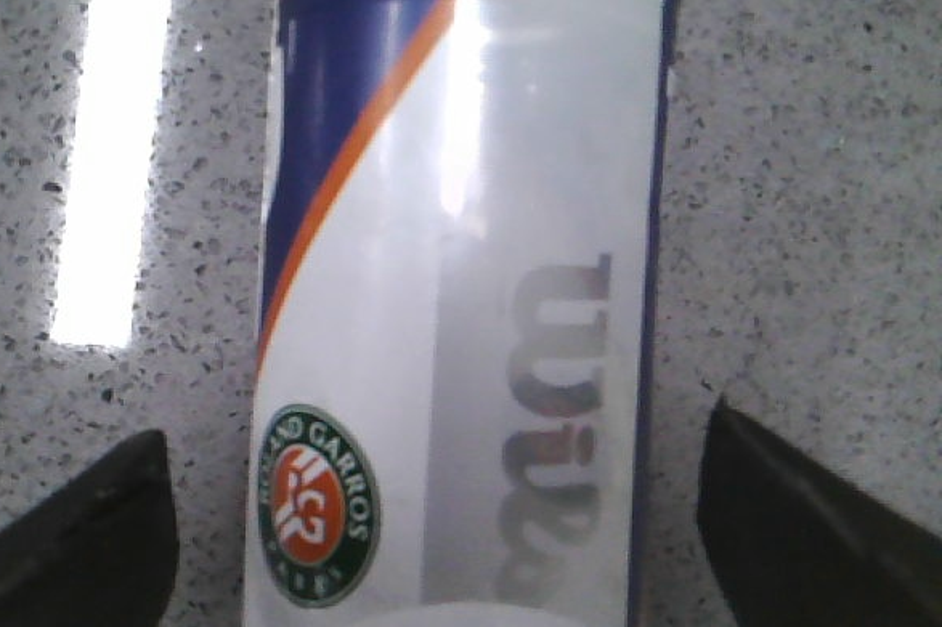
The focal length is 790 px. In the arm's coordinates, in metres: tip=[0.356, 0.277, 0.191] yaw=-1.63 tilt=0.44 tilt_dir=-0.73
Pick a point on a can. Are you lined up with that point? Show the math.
Can: pixel (459, 215)
Going straight down, the gripper lands at: (443, 478)
Gap right in the image ≈ -0.003 m
Gap up in the image ≈ 0.038 m
Image right, in the arm's axes = (cos(yaw), sin(yaw)) = (cos(-1.63), sin(-1.63)) = (-0.059, -0.998)
Image up, in the arm's axes = (-sin(yaw), cos(yaw)) = (0.998, -0.059)
Move = gap right × image right + gap up × image up = -0.003 × (-0.059, -0.998) + 0.038 × (0.998, -0.059) = (0.038, 0.001) m
Goal = tip + move = (0.356, 0.277) + (0.038, 0.001) = (0.394, 0.278) m
Distance to move = √(0.038² + 0.001²) = 0.038 m
Lined up (within 0.02 m)? 0.038 ≥ 0.02, so no
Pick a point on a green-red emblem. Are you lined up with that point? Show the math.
Green-red emblem: pixel (318, 505)
Going straight down, the gripper lands at: (443, 478)
Gap right in the image ≈ -0.020 m
Gap up in the image ≈ 0.002 m
Image right, in the arm's axes = (cos(yaw), sin(yaw)) = (cos(-1.63), sin(-1.63)) = (-0.059, -0.998)
Image up, in the arm's axes = (-sin(yaw), cos(yaw)) = (0.998, -0.059)
Move = gap right × image right + gap up × image up = -0.020 × (-0.059, -0.998) + 0.002 × (0.998, -0.059) = (0.003, 0.020) m
Goal = tip + move = (0.356, 0.277) + (0.003, 0.020) = (0.359, 0.297) m
Distance to move = √(0.003² + 0.020²) = 0.02022 m
Lined up (within 0.02 m)? 0.02022 ≥ 0.02, so no
